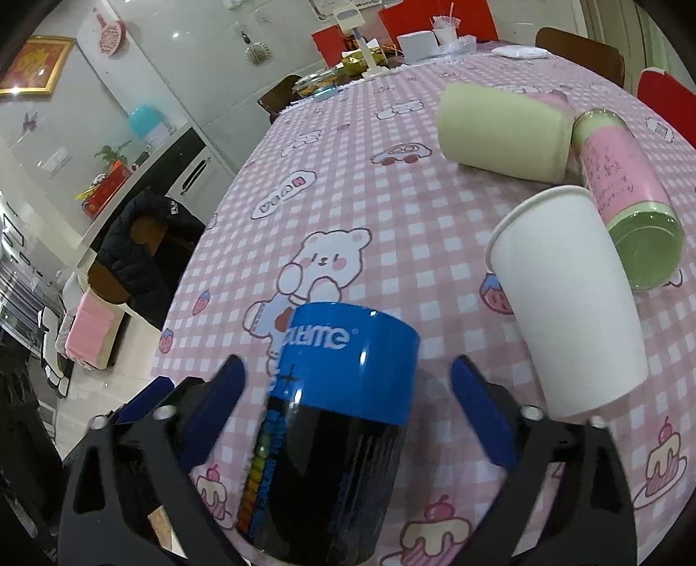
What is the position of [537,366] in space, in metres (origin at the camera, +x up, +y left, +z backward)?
(-0.037, -0.086, -0.095)

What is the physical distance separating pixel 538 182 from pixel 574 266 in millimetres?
147

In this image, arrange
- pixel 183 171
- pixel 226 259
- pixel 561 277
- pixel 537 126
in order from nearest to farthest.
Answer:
pixel 561 277
pixel 537 126
pixel 226 259
pixel 183 171

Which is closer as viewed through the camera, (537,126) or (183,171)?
(537,126)

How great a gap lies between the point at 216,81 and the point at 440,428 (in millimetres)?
1497

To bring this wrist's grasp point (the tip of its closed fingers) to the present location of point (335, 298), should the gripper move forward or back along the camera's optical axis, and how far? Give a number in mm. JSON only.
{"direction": "forward", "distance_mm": 65}

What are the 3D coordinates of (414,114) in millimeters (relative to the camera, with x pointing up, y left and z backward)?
(241, -97, -319)

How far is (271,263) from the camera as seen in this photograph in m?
0.248

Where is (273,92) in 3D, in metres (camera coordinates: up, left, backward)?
(0.621, 0.237, -0.685)

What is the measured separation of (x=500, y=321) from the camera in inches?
5.34

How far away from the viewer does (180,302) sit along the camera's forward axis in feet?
0.930

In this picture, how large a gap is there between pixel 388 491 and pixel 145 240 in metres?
1.025

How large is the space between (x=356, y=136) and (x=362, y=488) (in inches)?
15.16

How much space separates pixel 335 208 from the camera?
0.838 feet

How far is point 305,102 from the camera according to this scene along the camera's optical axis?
24.10 inches

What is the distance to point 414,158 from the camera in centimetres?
25.5

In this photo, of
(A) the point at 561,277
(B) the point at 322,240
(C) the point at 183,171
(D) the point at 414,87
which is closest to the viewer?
(A) the point at 561,277

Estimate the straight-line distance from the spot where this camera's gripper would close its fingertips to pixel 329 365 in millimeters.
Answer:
37

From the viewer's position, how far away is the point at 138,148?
0.960 meters

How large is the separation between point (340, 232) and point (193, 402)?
0.186m

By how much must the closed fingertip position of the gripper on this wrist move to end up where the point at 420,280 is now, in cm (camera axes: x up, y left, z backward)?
(3.9, -4.8, -4.5)

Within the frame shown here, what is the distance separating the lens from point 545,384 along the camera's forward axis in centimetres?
8.7

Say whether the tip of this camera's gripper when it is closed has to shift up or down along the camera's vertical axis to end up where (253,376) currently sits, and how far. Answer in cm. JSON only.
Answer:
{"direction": "down", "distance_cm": 3.2}

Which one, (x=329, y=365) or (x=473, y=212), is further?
(x=473, y=212)

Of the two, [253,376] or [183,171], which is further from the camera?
[183,171]

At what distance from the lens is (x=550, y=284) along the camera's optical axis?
0.083 m

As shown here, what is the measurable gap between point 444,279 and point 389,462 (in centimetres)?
11.7
